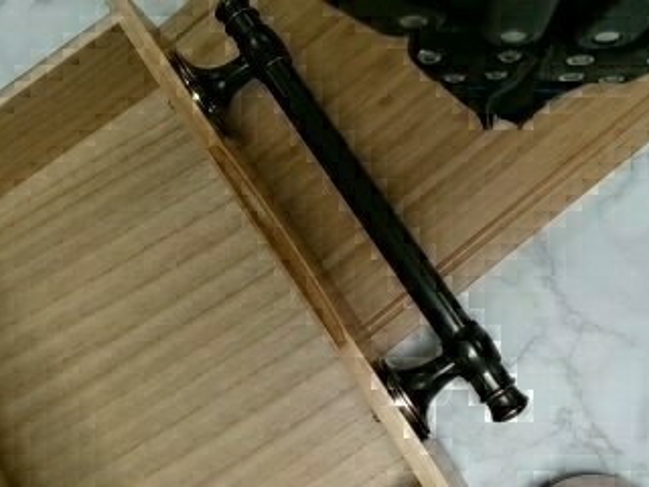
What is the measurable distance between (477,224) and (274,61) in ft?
0.569

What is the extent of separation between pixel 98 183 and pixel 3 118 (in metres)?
0.080

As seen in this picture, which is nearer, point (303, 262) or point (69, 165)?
point (303, 262)

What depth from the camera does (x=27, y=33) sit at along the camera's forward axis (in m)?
0.502

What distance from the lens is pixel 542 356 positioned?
0.421m

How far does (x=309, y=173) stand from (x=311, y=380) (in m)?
0.146

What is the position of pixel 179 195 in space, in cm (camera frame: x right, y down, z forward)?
(-10.4, -3.4, 45.8)

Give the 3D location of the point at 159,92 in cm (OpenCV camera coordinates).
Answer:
(-12.0, -11.0, 46.6)

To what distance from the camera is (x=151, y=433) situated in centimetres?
45.0

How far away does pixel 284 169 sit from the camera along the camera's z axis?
0.453 meters

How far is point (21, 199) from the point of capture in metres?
0.474

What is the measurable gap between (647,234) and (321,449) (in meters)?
0.269

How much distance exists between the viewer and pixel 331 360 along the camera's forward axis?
434 millimetres

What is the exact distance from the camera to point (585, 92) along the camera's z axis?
1.382 feet

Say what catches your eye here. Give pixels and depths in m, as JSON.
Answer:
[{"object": "black handle", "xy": [364, 207], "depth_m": 0.379}]

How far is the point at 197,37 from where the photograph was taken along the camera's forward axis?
1.548 ft
